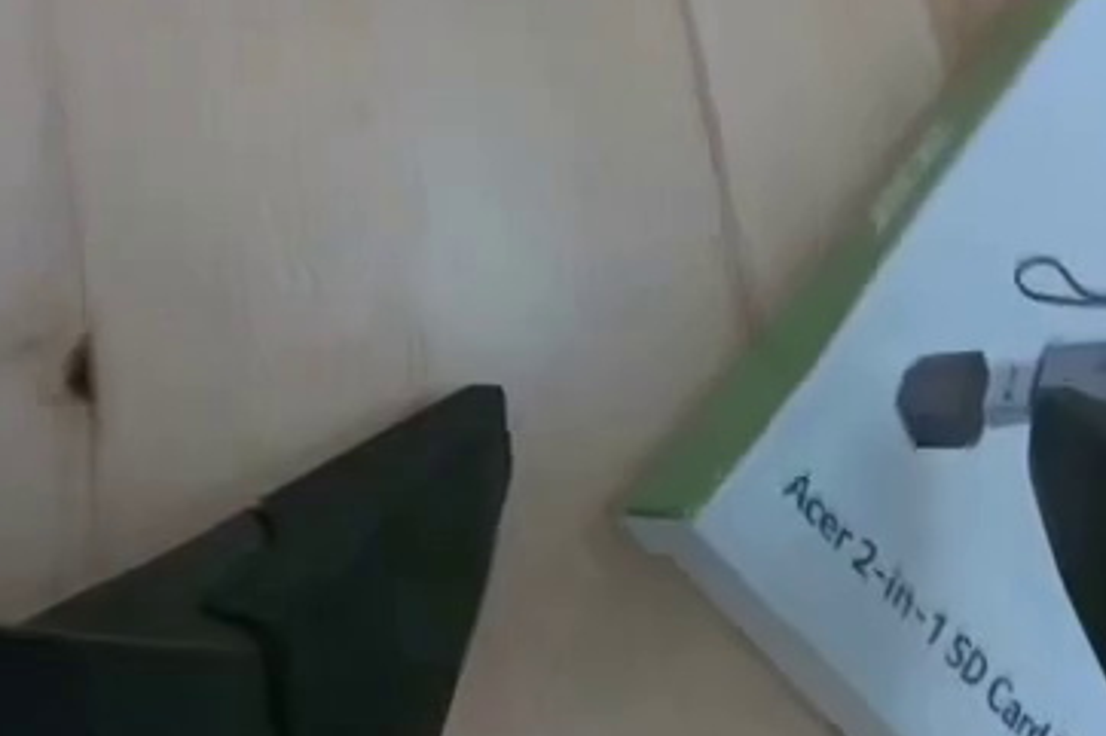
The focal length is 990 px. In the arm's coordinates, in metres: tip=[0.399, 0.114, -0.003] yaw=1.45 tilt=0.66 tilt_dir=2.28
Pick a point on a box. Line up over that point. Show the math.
Box: at (1089, 251)
Going straight down, the gripper lands at: (771, 419)
Offset right in the image ~ 0.053 m
Offset up in the image ~ 0.022 m
Image right, in the arm's axes = (cos(yaw), sin(yaw)) = (cos(1.45), sin(1.45)) = (0.121, 0.993)
Image up, in the arm's axes = (-sin(yaw), cos(yaw)) = (-0.993, 0.121)
Move = offset right * image right + offset up * image up = 0.053 * (0.121, 0.993) + 0.022 * (-0.993, 0.121) = (-0.015, 0.055) m
New position = tip + move = (0.399, 0.114) + (-0.015, 0.055) = (0.384, 0.169) m
Length of the move = sqrt((-0.015)**2 + 0.055**2) = 0.057 m
Lined up already (within 0.02 m)? 0.057 >= 0.02, so no
